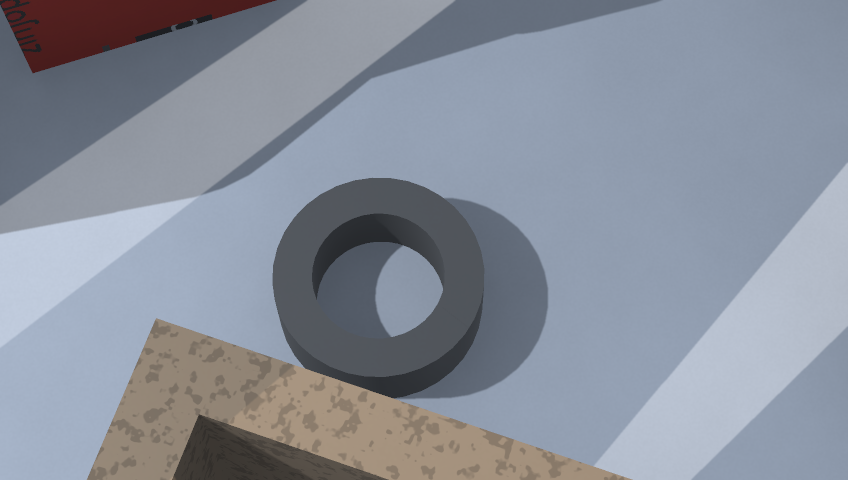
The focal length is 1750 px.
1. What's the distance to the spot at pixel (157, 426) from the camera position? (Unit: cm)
30.4 centimetres
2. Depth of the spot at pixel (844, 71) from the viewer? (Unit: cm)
46.2 centimetres
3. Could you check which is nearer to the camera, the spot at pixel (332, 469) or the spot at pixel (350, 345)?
The spot at pixel (332, 469)
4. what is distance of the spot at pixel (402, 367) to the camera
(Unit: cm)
41.3 centimetres
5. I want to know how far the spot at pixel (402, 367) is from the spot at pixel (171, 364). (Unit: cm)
11.2 centimetres
